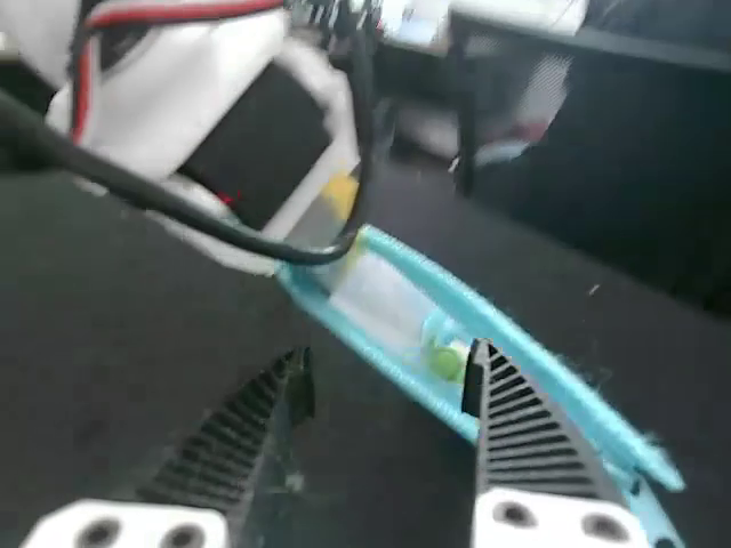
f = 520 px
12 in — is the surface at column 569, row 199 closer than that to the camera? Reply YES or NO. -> NO
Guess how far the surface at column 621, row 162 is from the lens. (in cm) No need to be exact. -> ~65 cm
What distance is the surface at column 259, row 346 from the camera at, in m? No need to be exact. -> ~0.33 m
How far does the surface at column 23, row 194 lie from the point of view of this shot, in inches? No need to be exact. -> ~19 in
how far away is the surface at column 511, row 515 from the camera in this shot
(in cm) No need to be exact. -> ~8 cm
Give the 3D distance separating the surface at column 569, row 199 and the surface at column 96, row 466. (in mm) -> ~654 mm
